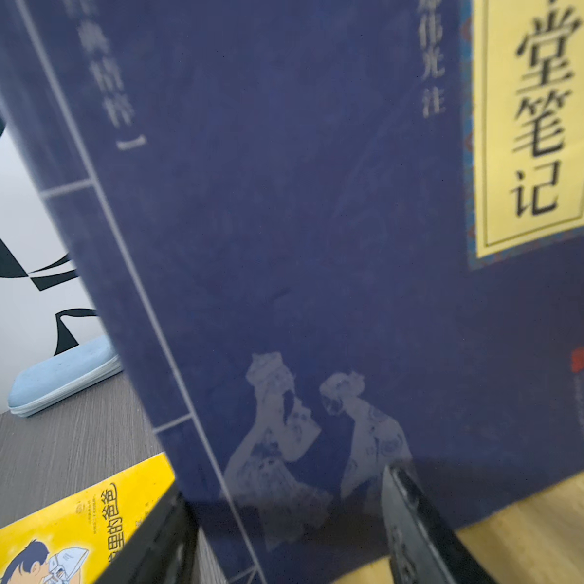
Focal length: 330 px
1. Benchmarked against the yellow book at (61, 546), is the navy book at (346, 193) farther or closer from the viewer's standpoint? Answer in JSON.
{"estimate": "closer"}
2. Along the horizontal axis of the image, is the navy book at (346, 193) left or right of the yellow book at (61, 546)? Answer in JSON.
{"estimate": "right"}
3. Tell me whether the yellow book at (61, 546) needs to go down or up in the image to reach the navy book at (346, 193). Answer in JSON.
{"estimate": "up"}
